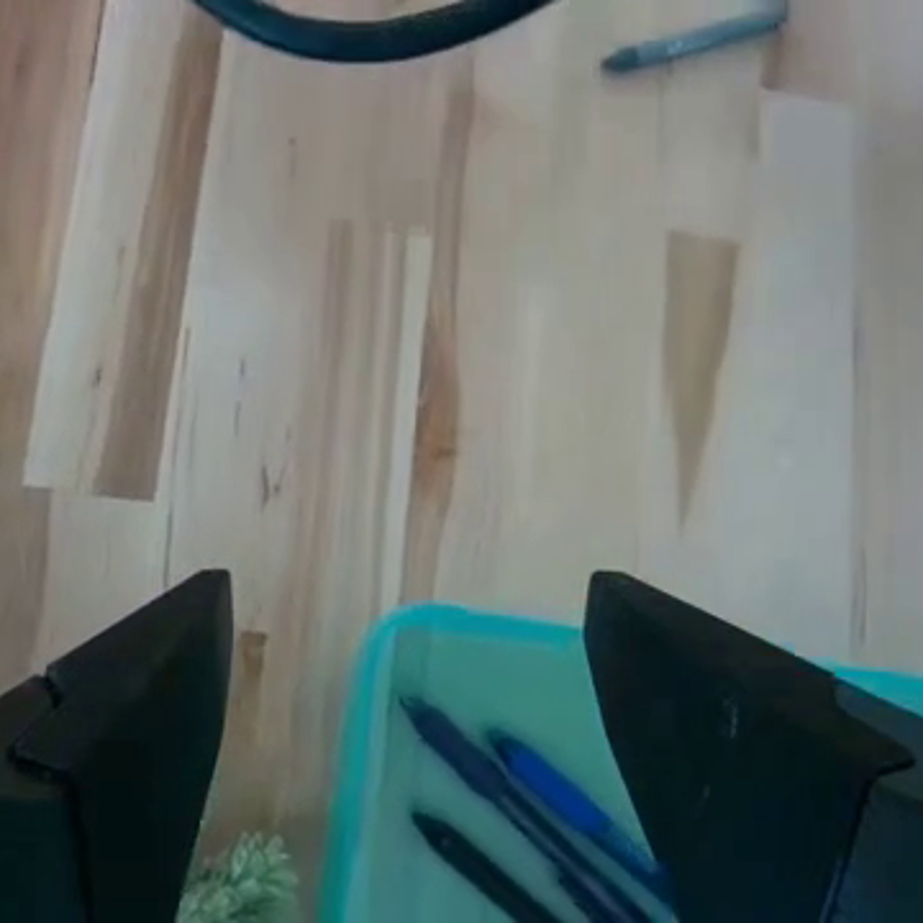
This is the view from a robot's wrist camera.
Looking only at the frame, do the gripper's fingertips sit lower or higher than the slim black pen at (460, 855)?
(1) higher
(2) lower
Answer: 1
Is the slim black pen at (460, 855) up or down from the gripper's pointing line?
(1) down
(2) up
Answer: 1
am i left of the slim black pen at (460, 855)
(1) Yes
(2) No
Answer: 1
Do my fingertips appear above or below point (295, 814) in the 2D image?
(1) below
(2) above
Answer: 2
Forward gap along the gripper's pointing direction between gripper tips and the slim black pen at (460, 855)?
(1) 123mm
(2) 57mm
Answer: 1
